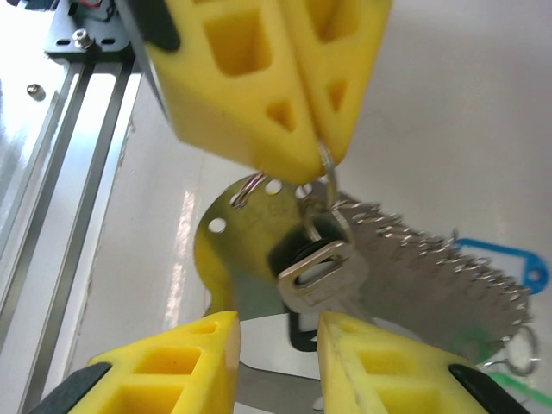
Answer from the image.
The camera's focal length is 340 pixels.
If the small silver key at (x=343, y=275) moves to the left, does it get farther from the gripper? No.
Relative to the small silver key, is the blue tag on the left or the right in the image? right
Is the gripper's fingertip position short of the blue tag after moving 6.2 inches forward? No.
depth check: moving the small silver key to the blue tag, does it go closer to the camera or farther from it? farther
